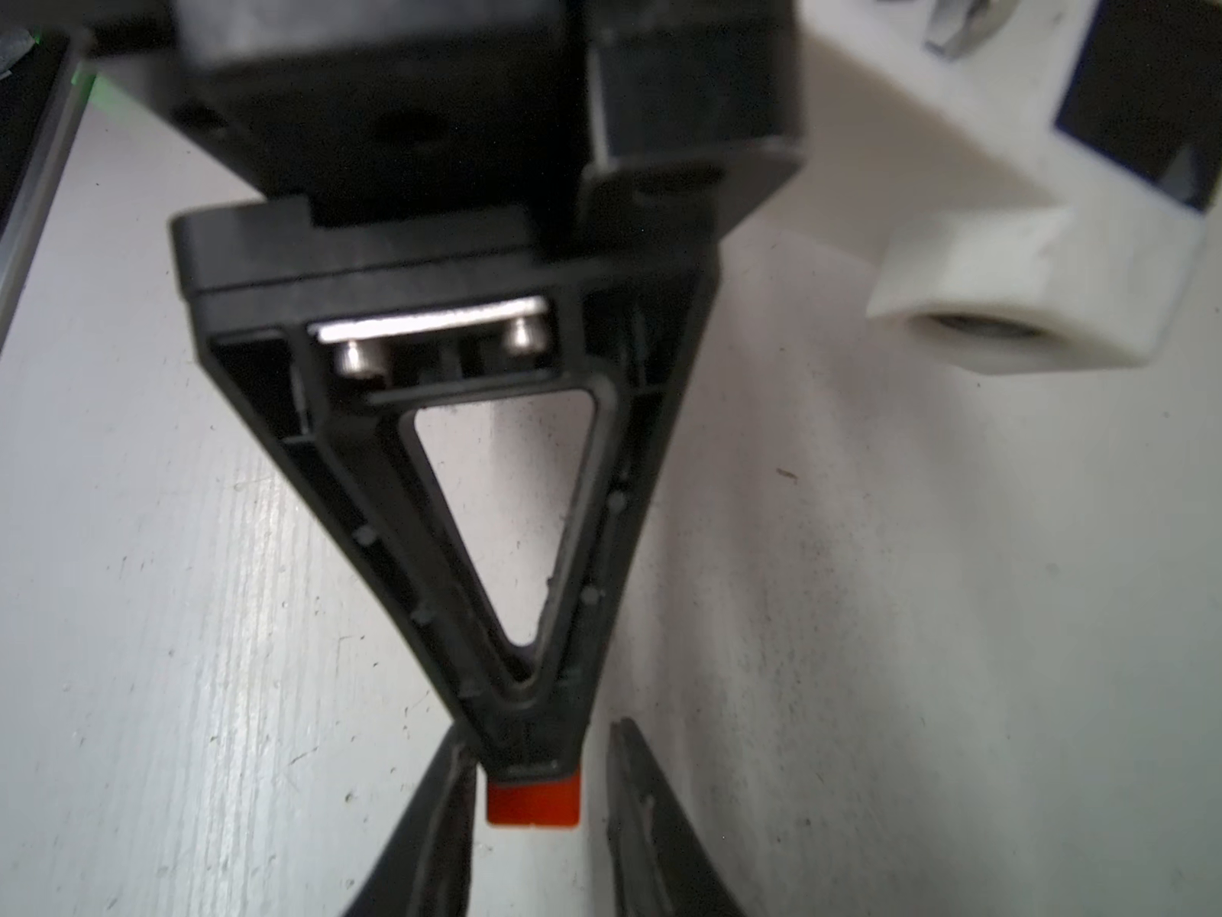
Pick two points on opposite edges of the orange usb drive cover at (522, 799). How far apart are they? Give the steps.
True size: about 1.6 cm
Edge pixels: (486, 799), (580, 799)
Size in pixels = 580 - 486 = 94 px
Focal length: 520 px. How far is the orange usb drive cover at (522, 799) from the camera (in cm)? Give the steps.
Distance = focal length * true size / size in pixels = 520 * 1.6 / 94 = 8.9 cm
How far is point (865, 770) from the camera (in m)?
0.165
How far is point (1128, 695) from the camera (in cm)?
18.2
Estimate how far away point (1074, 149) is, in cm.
6.8
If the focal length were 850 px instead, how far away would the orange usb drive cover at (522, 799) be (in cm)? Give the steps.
Distance = focal length * true size / size in pixels = 850 * 1.6 / 94 = 14.5 cm
